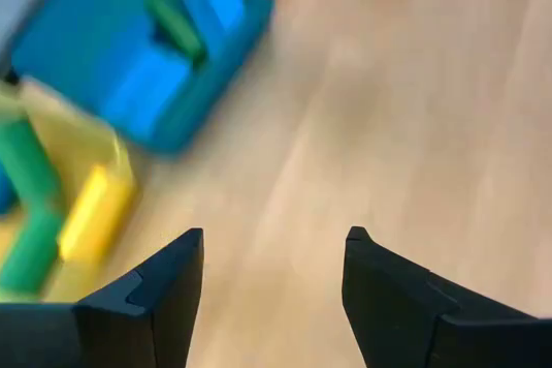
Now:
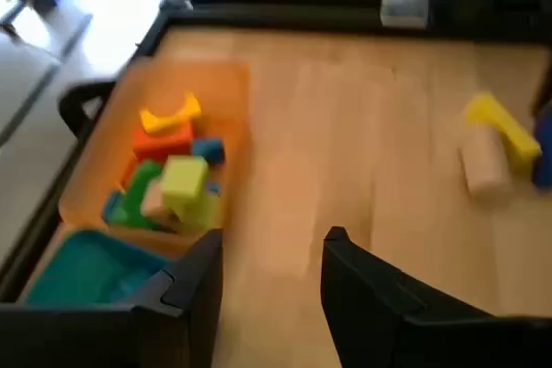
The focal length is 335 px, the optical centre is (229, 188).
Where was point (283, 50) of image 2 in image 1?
out of view
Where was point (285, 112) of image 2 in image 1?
out of view
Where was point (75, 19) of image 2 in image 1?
out of view
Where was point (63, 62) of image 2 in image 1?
out of view
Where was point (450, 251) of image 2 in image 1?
out of view
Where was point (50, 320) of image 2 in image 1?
on the gripper
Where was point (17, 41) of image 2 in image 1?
out of view
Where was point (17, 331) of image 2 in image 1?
on the gripper
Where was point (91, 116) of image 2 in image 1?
out of view
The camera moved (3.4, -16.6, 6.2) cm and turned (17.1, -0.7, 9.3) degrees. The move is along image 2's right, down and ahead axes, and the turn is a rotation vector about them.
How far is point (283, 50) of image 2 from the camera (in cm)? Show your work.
Match in image 1: out of view, so can't triangulate
Depth by eye ≈ 41.4 cm
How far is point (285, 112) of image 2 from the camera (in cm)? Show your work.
Match in image 1: out of view, so can't triangulate
Depth by eye ≈ 36.3 cm
